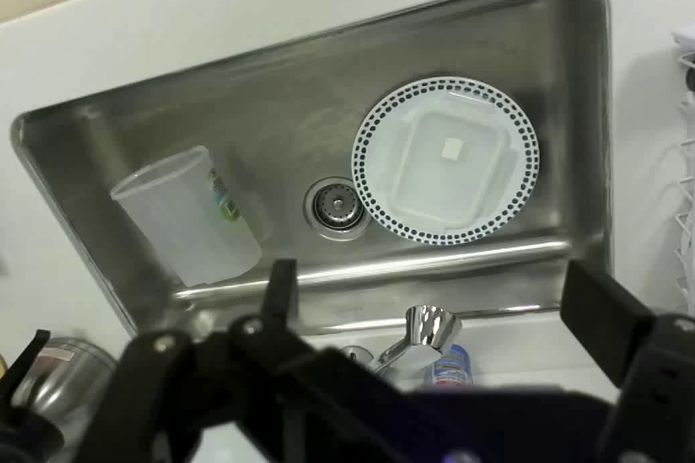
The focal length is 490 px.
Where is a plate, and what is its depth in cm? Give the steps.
Pixel: (366, 161)
Edge pixels: (352, 161), (538, 161)
Apparent size = 538 − 352 = 186 px
Physical size ≈ 26.8 cm
Depth = focal length × physical size ÷ apparent size = 490 × 26.8 ÷ 186 = 70.6 cm
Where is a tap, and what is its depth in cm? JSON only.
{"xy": [430, 328], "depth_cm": 49.7}
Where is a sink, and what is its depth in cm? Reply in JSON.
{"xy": [279, 141], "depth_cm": 76.4}
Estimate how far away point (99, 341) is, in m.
0.838
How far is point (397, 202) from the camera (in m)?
0.772
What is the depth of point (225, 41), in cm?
51.9
